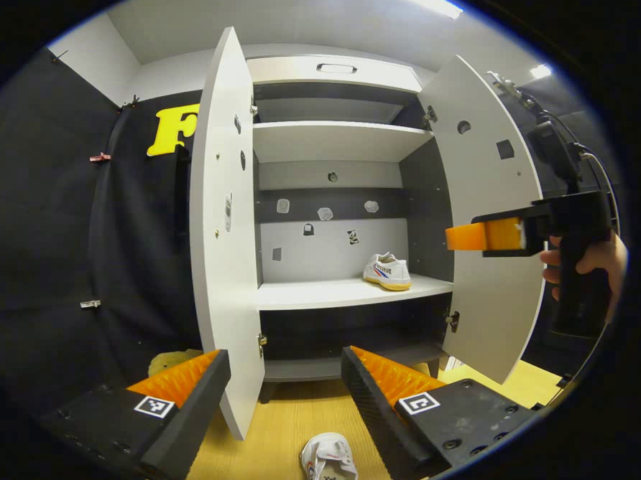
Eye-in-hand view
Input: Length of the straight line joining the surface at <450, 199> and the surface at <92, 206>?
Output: ~1270 millimetres.
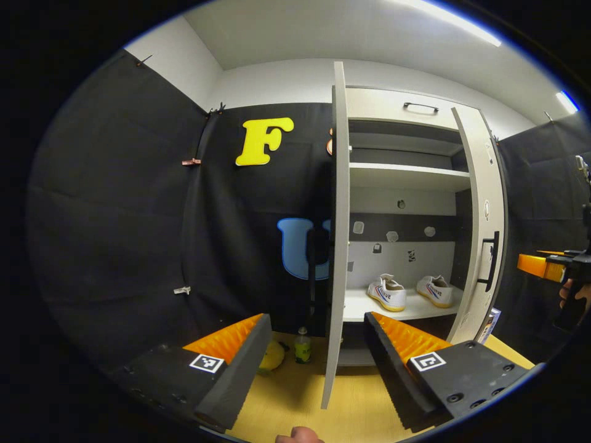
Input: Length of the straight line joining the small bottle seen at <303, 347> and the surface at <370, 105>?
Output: ~939 millimetres.
